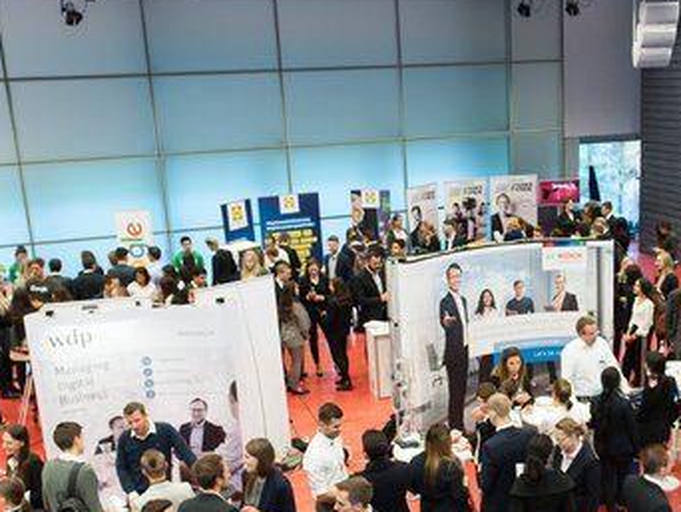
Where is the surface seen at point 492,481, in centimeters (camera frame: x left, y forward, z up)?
(-86, 477, -127)

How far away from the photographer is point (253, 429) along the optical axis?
6558mm

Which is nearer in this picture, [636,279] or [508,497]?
[508,497]

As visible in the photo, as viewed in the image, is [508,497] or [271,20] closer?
[508,497]

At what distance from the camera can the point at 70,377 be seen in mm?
6085

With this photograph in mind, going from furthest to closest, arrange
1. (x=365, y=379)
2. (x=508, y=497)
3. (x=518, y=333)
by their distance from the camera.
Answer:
(x=365, y=379), (x=518, y=333), (x=508, y=497)

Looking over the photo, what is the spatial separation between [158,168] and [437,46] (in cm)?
488

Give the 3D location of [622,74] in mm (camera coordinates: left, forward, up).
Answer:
(-4994, 15162, 3215)

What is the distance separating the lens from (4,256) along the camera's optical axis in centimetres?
1341

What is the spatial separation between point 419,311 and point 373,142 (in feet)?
23.4

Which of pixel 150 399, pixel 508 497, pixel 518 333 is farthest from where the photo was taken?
pixel 518 333

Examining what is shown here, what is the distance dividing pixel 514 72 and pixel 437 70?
54.8 inches

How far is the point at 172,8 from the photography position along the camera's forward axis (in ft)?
44.0

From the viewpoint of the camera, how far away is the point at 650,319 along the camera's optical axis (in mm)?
7513

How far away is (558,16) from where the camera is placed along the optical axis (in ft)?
48.5

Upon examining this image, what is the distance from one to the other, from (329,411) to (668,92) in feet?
37.4

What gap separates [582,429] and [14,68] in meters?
10.9

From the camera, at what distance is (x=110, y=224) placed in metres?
13.7

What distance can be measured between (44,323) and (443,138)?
957 centimetres

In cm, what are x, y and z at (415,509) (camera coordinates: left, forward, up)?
(-54, 619, -184)

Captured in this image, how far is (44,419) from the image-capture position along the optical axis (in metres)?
6.11

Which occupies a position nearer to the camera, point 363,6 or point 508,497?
point 508,497

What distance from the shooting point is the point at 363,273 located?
31.0ft
